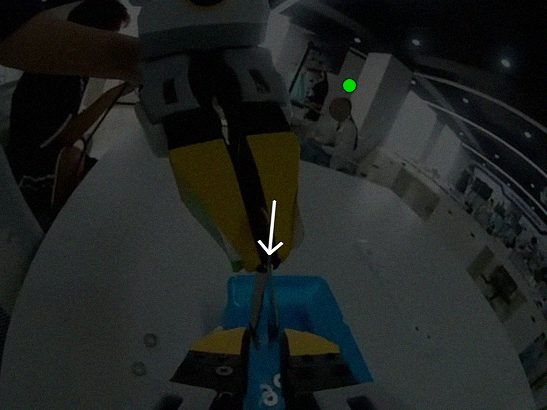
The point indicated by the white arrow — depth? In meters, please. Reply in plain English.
It's roughly 0.08 m from the lens.
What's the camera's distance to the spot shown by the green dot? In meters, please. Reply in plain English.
Around 3.86 m.
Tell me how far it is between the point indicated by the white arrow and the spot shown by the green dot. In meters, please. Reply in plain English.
It's about 4.69 m.
